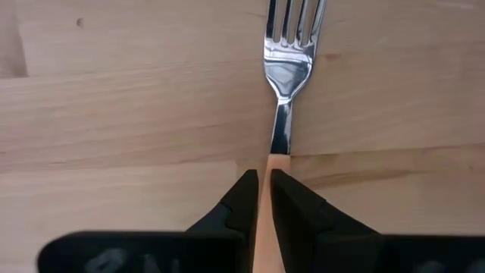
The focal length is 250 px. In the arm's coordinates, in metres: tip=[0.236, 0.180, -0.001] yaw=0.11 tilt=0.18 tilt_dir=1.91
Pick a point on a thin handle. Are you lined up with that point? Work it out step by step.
Thin handle: pixel (268, 261)
Going straight down, the gripper lands at: (265, 171)
Offset right in the picture ≈ 0.002 m
Offset up in the picture ≈ -0.045 m
Picture right, in the arm's axes = (cos(yaw), sin(yaw)) = (cos(0.11), sin(0.11)) = (0.994, 0.110)
Picture up, in the arm's axes = (-sin(yaw), cos(yaw)) = (-0.110, 0.994)
Move = offset right × picture right + offset up × picture up = 0.002 × (0.994, 0.110) + (-0.045) × (-0.110, 0.994) = (0.007, -0.045) m
New position = tip + move = (0.236, 0.180) + (0.007, -0.045) = (0.243, 0.135) m
Distance to move = √(0.007² + (-0.045)²) = 0.046 m
Lined up (within 0.02 m)? 0.046 ≥ 0.02, so no
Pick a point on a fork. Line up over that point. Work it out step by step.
Fork: pixel (290, 56)
Going straight down, the gripper lands at: (265, 171)
Offset right in the picture ≈ 0.010 m
Offset up in the picture ≈ 0.054 m
Picture right, in the arm's axes = (cos(yaw), sin(yaw)) = (cos(0.11), sin(0.11)) = (0.994, 0.110)
Picture up, in the arm's axes = (-sin(yaw), cos(yaw)) = (-0.110, 0.994)
Move = offset right × picture right + offset up × picture up = 0.010 × (0.994, 0.110) + 0.054 × (-0.110, 0.994) = (0.004, 0.055) m
New position = tip + move = (0.236, 0.180) + (0.004, 0.055) = (0.240, 0.235) m
Distance to move = √(0.004² + 0.055²) = 0.055 m
Lined up already (within 0.02 m)? 0.055 ≥ 0.02, so no
